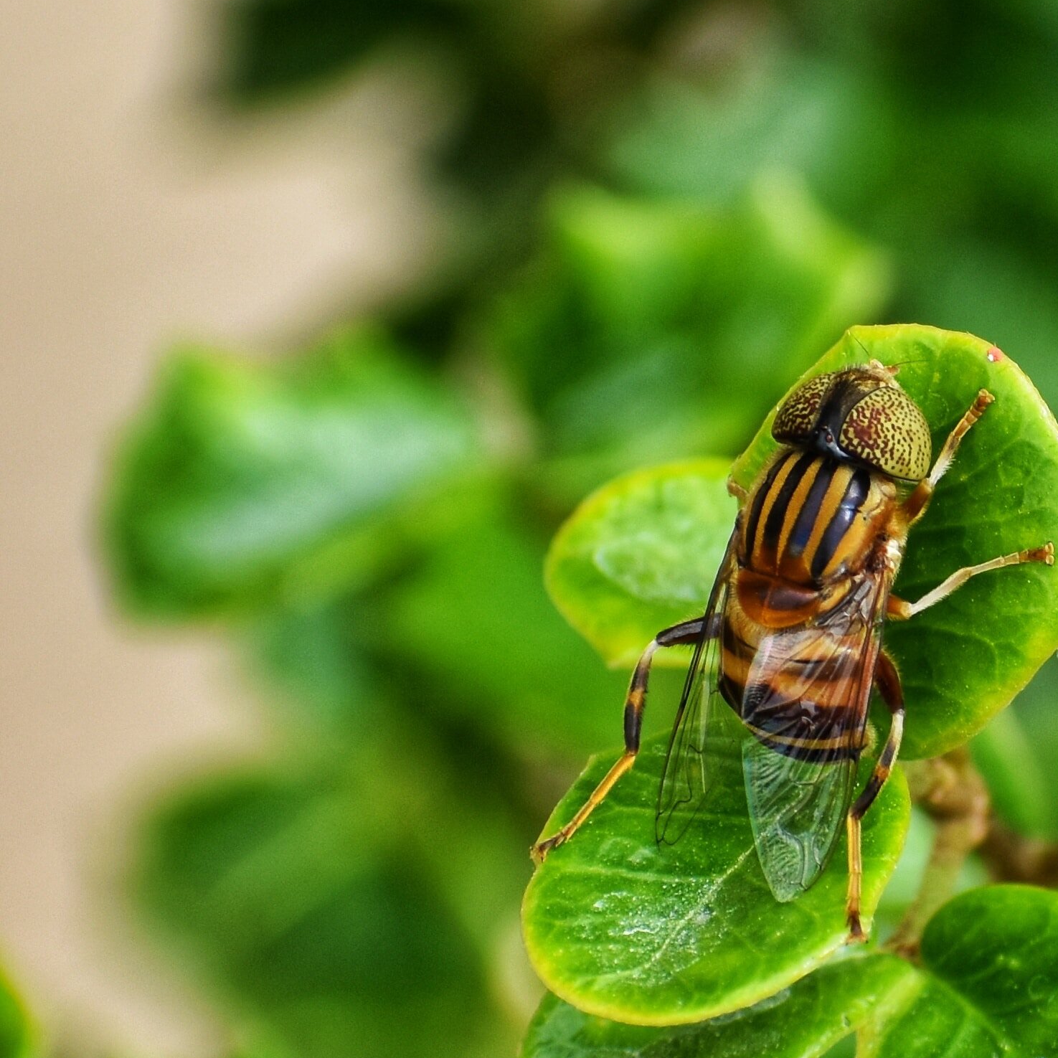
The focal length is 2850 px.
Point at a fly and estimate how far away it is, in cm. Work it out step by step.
Pixel: (805, 628)
Endpoints: (775, 895), (894, 366)
Apparent span = √((894 - 775)² + (895 - 366)²) = 542 px
Real span ≈ 1.5 cm
Depth = focal length · real span / apparent span = 2850 · 1.5 / 542 = 7.9 cm
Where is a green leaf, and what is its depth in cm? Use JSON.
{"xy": [975, 528], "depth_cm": 7.4}
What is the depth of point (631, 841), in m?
0.073
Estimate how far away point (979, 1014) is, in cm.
7.5
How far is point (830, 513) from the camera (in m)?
0.079
